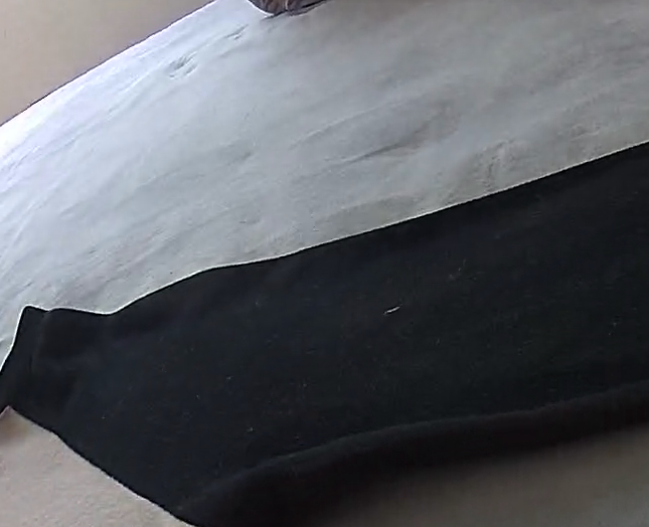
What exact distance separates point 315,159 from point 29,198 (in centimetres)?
42.5

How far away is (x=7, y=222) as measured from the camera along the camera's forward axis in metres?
0.690

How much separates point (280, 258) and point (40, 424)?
12.8 centimetres

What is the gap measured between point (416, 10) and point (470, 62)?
0.189 metres

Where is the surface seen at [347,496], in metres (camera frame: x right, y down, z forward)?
(0.005, 0.063, 0.196)

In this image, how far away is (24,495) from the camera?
0.272m

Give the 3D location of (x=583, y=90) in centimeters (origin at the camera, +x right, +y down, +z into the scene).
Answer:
(12.0, -8.6, 33.6)

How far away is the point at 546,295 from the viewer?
22.0 centimetres

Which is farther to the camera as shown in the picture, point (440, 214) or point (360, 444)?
point (440, 214)

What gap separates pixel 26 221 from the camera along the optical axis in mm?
645

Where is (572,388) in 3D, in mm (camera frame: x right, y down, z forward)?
(63, 32, 182)

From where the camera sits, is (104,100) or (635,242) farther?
(104,100)

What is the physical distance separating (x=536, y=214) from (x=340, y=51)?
0.368m

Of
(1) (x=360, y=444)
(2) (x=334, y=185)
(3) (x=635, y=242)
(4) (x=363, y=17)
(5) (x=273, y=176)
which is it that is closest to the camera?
(1) (x=360, y=444)

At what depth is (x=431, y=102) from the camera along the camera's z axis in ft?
1.340

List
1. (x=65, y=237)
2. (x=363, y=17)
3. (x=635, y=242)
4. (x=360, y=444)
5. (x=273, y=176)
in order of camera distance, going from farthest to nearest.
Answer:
(x=363, y=17) > (x=65, y=237) > (x=273, y=176) > (x=635, y=242) > (x=360, y=444)

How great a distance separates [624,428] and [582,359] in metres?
0.025

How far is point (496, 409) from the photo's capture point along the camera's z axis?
0.614ft

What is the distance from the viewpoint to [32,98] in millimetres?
2431

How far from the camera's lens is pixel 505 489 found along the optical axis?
173 mm

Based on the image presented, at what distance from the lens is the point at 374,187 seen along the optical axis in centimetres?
35.1

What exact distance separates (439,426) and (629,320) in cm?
6.2

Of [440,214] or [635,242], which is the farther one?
[440,214]
